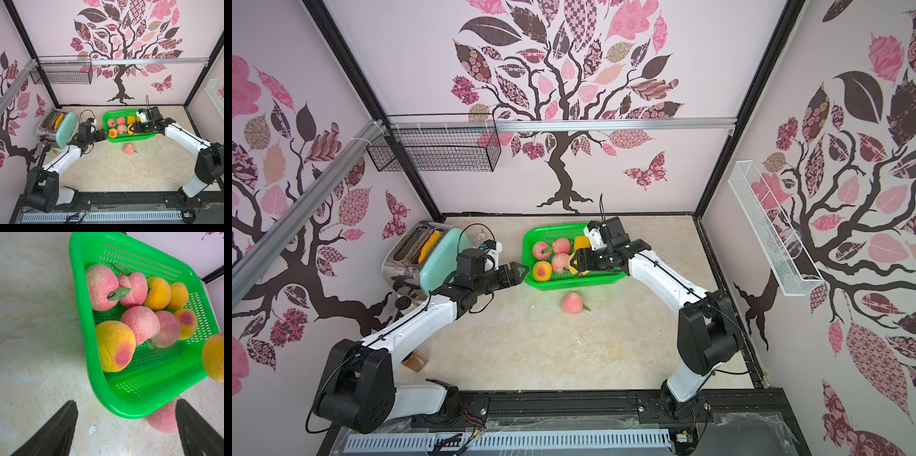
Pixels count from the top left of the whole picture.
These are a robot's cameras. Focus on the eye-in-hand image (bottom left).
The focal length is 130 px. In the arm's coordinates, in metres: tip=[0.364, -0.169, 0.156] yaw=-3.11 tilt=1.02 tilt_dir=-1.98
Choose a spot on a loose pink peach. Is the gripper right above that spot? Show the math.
Loose pink peach: pixel (161, 421)
Where the gripper would land: (72, 401)
Offset right in the picture ≈ 0.140 m
Offset up in the picture ≈ -0.031 m
Picture right, in the arm's axes = (cos(yaw), sin(yaw)) = (cos(-3.11), sin(-3.11)) = (-1.000, -0.032)
Picture up, in the arm's axes = (-sin(yaw), cos(yaw)) = (0.032, -1.000)
Move = offset right × picture right + offset up × picture up = 0.140 × (-1.000, -0.032) + (-0.031) × (0.032, -1.000) = (-0.141, 0.027) m
Goal = tip + move = (0.364, -0.169) + (-0.141, 0.027) = (0.223, -0.142) m
Length of the move = √((-0.141)² + 0.027²) = 0.144 m
Lined up (within 0.02 m)? 0.144 ≥ 0.02, so no
